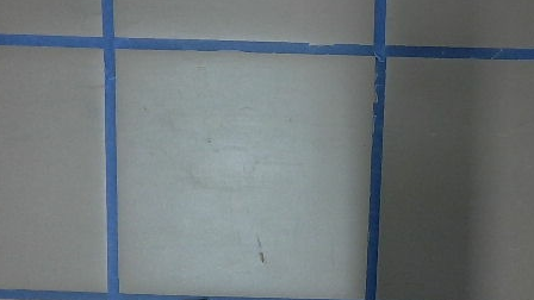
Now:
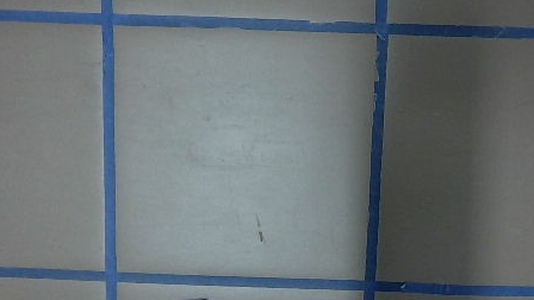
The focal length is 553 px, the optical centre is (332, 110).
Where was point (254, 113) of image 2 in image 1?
[254, 135]
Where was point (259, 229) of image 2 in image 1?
[260, 249]
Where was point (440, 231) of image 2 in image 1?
[439, 250]
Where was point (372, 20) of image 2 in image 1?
[370, 42]
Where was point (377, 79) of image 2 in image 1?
[376, 100]
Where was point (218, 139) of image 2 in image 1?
[219, 161]
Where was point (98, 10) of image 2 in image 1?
[100, 33]
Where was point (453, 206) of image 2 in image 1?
[452, 225]
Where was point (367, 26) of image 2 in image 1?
[366, 48]
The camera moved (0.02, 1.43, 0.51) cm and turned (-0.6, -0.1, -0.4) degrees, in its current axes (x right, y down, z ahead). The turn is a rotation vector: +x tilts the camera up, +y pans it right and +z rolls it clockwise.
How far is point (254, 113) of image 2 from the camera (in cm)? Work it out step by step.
In image 1: (254, 135)
Lens distortion: small
Without the rotation = (254, 135) rotated by (0.6, 0.1, 0.4) degrees = (255, 129)
Parallax in y = 129 − 113 = 16 px
Pixels from centre = 129 − 110 = 19 px
Depth = (focal length × move down − pixels from centre × move ahead) / parallax = (553 × 1.43 − 19 × 0.51) / 16 = (790.79 − 9.69) / 16 = 781.1 / 16 = 48.8 cm
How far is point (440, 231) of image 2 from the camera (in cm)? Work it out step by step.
In image 1: (439, 250)
Lens distortion: small
Without the rotation = (439, 250) rotated by (0.6, 0.1, 0.4) degrees = (439, 245)
Parallax in y = 245 − 231 = 14 px
Pixels from centre = 245 − 110 = 135 px
Depth = (focal length × move down − pixels from centre × move ahead) / parallax = (553 × 1.43 − 135 × 0.51) / 14 = (790.79 − 68.85) / 14 = 721.94 / 14 = 51.6 cm
